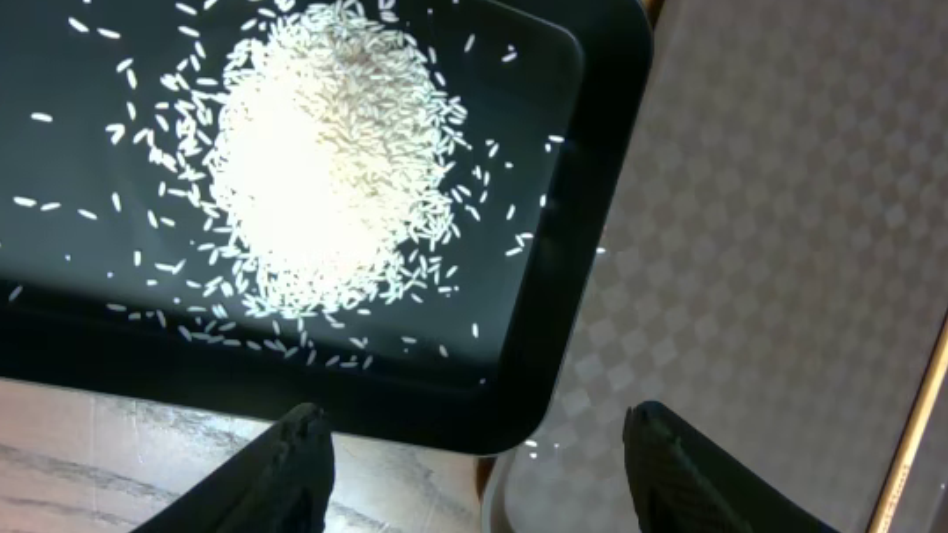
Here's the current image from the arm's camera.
the black tray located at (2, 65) left-right relation to gripper: left
end effector to the black tray axial (cm): 13.3
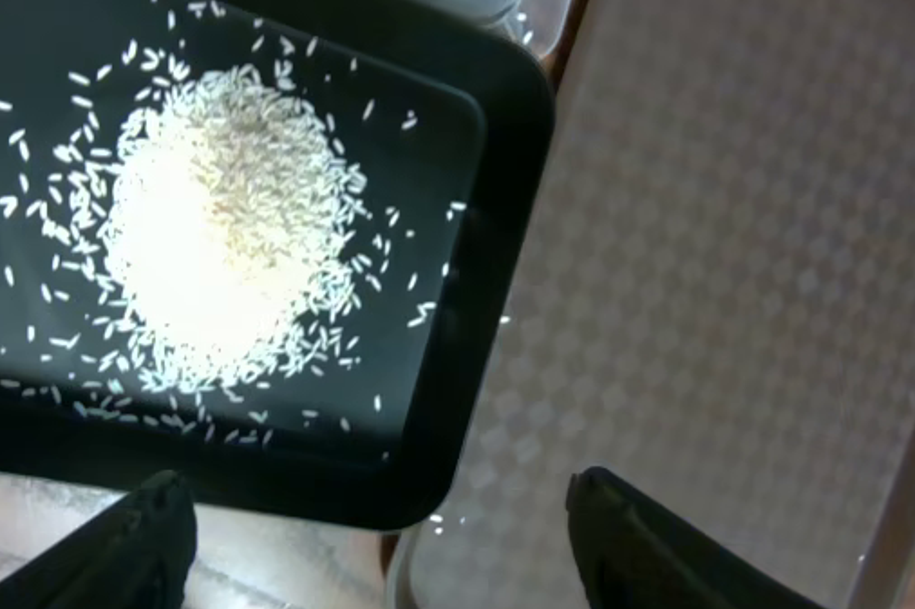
end effector to the black tray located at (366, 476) axial (cm): 12.2
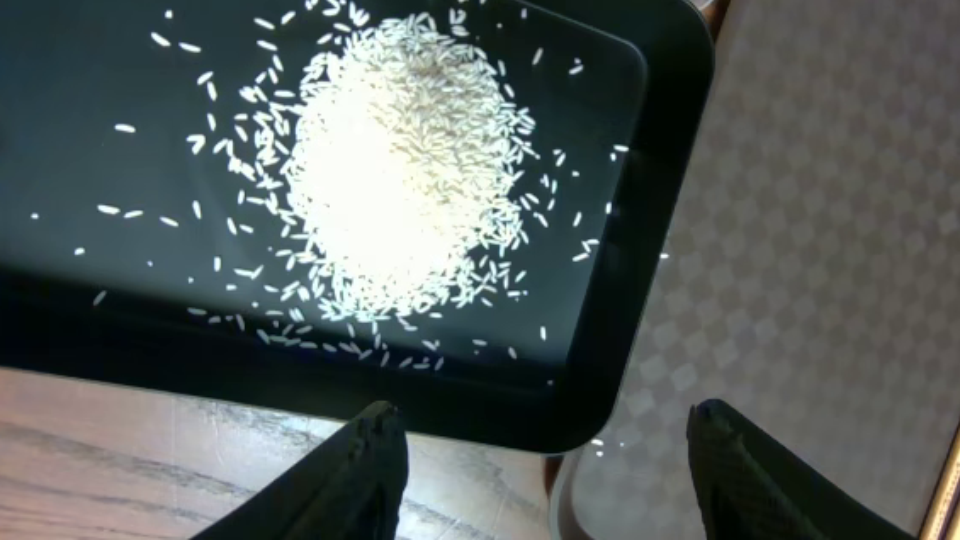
end effector to the black tray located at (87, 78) axial (cm): 13.3
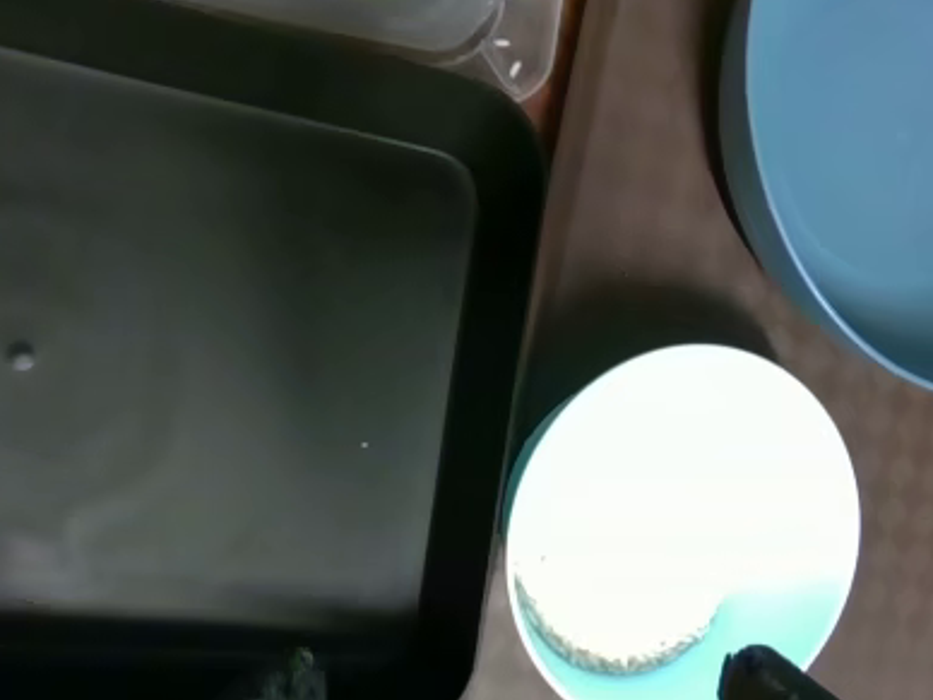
end effector to the black tray located at (167, 203) axial (cm): 16.0
